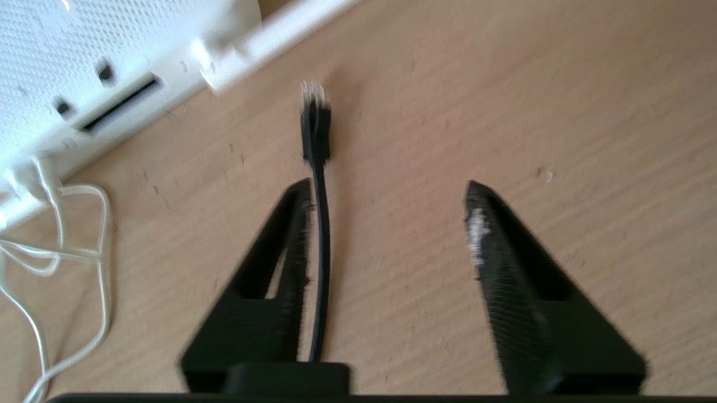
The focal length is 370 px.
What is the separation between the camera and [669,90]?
175 millimetres

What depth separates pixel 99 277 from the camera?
233 millimetres

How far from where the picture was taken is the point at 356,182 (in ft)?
0.678

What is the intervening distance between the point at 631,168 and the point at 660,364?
0.288 feet

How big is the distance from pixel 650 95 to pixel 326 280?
7.34 inches

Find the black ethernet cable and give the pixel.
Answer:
[316,129]

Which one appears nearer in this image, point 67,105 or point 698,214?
point 698,214

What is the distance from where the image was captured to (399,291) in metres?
0.188

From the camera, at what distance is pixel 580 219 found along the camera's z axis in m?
0.175

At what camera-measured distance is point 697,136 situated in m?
0.169

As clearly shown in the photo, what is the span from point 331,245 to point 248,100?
110mm

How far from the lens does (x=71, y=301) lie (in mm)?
235

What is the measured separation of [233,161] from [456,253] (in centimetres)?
14.5

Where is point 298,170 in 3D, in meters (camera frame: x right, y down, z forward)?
(-0.036, -0.022, 0.215)

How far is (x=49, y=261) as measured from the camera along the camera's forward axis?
9.65 inches

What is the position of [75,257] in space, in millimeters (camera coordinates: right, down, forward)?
(-189, 33, 240)
